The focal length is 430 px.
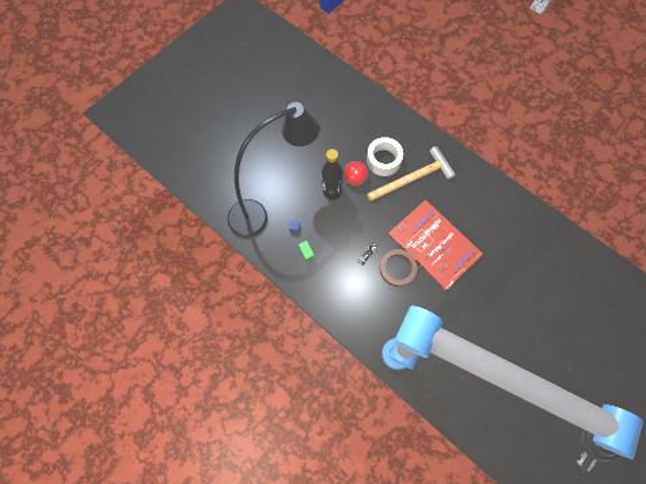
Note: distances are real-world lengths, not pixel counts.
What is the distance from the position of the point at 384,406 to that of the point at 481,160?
1037 mm

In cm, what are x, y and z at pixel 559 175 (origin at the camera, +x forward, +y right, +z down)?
(204.3, 114.6, -32.2)

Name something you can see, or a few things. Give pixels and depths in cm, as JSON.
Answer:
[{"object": "hammer", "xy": [415, 175], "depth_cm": 131.5}, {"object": "bottle", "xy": [333, 176], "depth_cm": 118.2}, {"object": "book", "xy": [436, 244], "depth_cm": 125.8}]

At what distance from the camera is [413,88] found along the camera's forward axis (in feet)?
7.266

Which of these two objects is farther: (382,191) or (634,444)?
(382,191)

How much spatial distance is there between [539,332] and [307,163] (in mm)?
839

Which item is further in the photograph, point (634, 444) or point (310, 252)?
point (310, 252)

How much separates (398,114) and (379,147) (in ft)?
0.511

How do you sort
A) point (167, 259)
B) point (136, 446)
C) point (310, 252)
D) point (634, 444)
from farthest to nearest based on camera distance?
point (167, 259), point (136, 446), point (310, 252), point (634, 444)

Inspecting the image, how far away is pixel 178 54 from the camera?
150.7cm

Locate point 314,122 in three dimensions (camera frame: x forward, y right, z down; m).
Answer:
(1.045, -0.021, -0.292)

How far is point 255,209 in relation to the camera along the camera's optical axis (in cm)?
130.2

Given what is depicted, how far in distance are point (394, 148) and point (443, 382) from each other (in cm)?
69.9

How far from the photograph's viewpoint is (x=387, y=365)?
3.812ft

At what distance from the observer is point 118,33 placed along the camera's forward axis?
237.2cm

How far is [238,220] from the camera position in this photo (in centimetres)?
129.3

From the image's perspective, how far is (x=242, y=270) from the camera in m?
1.945

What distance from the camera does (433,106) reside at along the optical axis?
217.9cm
